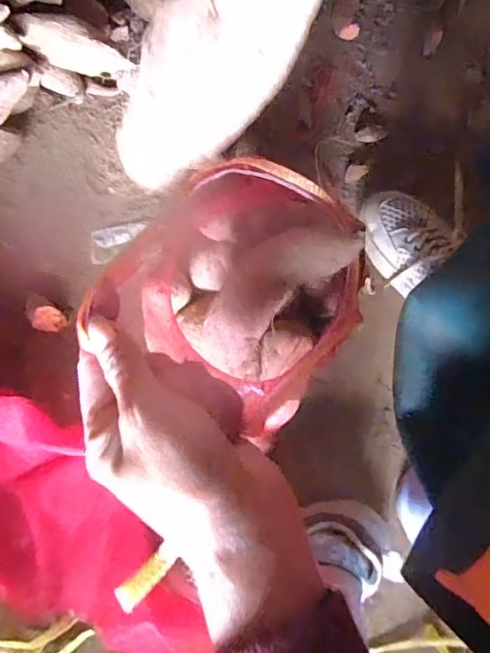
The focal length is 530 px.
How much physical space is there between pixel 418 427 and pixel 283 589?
347 millimetres

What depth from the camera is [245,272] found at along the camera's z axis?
0.30 m

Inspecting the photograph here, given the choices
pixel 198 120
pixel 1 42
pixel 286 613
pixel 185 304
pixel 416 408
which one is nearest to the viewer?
pixel 286 613

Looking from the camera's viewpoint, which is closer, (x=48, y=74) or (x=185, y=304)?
(x=185, y=304)

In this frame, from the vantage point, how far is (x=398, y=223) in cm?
62.5

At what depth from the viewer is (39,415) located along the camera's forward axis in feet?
1.83

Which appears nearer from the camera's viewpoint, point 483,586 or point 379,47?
point 483,586

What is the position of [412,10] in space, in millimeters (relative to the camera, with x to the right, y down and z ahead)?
(240, -454, 706)

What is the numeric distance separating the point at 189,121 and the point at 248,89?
2.9cm

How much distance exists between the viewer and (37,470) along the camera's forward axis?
1.989ft

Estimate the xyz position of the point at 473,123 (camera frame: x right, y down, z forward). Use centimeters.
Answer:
(31.7, -28.4, 70.4)

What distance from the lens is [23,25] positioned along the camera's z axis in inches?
23.22

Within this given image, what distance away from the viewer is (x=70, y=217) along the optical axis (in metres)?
0.66

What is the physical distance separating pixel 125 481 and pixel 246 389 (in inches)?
4.84

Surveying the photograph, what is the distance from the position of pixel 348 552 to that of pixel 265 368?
0.29 meters

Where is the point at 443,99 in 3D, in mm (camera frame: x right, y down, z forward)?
(282, -324, 715)

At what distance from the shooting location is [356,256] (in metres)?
0.28

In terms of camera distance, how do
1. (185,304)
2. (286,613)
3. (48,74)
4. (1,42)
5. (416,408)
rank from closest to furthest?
(286,613)
(185,304)
(416,408)
(1,42)
(48,74)

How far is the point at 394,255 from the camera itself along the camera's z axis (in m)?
0.64

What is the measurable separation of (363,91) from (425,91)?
92mm

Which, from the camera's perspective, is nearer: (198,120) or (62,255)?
(198,120)

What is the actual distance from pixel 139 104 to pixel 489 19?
2.657 ft

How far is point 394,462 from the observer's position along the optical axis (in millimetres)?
630
